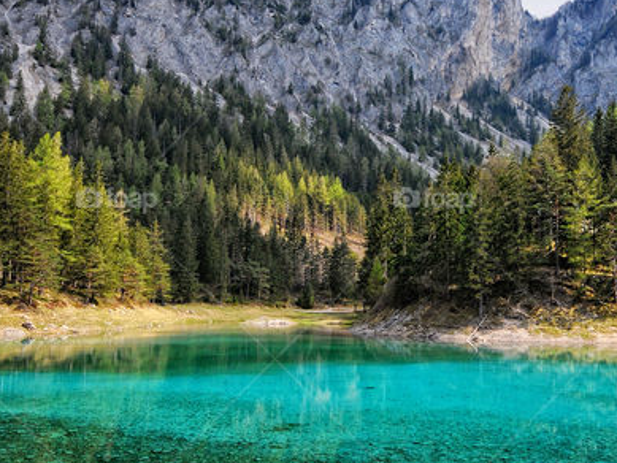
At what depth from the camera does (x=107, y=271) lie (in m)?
83.4

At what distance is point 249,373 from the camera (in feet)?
133

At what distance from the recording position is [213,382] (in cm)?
3600

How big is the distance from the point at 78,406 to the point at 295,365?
62.6ft

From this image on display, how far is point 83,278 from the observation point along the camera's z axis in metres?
83.6

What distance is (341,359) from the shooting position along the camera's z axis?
48.7m

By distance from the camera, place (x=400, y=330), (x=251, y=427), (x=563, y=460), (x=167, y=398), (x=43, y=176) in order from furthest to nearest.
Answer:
(x=43, y=176), (x=400, y=330), (x=167, y=398), (x=251, y=427), (x=563, y=460)

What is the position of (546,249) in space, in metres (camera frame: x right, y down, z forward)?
(25.11, 2.01, 63.11)

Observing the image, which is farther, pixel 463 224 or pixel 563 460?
pixel 463 224

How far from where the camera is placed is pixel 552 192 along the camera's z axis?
6283 cm

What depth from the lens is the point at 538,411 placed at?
25.7 meters

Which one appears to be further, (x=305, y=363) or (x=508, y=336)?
(x=508, y=336)

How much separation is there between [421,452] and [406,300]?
192 ft

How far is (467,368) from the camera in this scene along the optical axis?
134 ft

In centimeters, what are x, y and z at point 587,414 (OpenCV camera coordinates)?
(1160, 759, 2467)

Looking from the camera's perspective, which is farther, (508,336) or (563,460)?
(508,336)

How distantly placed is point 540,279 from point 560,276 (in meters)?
2.15

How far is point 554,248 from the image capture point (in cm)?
6263

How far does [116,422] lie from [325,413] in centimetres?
806

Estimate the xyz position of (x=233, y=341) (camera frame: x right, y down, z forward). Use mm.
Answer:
(-7085, 11575, 67990)

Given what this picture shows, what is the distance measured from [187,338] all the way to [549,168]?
4268cm

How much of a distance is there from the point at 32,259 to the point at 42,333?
9.35 metres

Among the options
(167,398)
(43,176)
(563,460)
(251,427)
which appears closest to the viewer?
(563,460)
